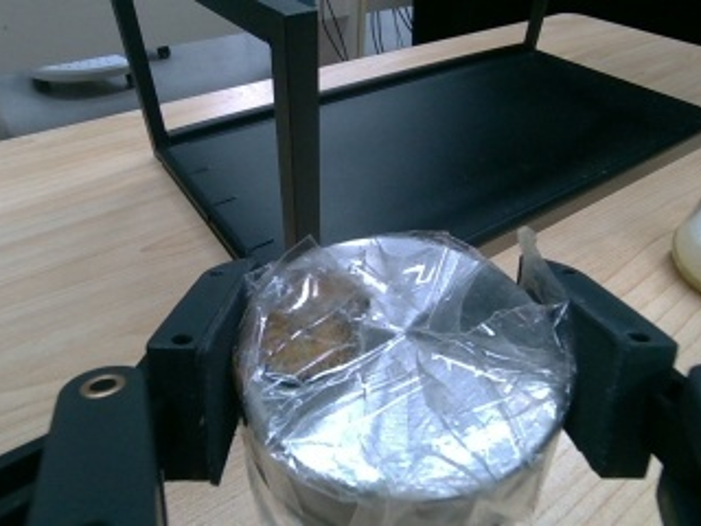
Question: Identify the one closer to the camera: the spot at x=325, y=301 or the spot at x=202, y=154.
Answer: the spot at x=325, y=301

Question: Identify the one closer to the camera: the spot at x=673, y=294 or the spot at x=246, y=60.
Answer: the spot at x=673, y=294

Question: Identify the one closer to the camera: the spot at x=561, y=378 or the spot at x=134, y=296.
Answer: the spot at x=561, y=378

